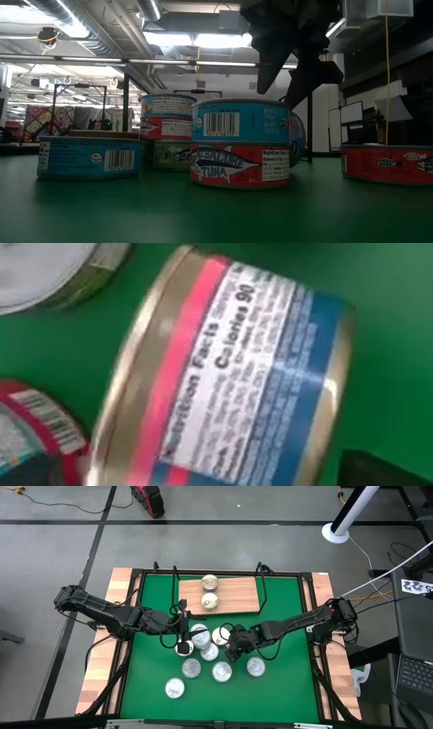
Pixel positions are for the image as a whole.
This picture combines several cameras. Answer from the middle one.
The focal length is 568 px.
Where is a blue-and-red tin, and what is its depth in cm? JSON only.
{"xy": [217, 422], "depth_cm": 10.0}
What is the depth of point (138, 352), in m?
0.104
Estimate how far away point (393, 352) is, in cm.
17.3
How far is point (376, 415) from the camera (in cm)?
17.6
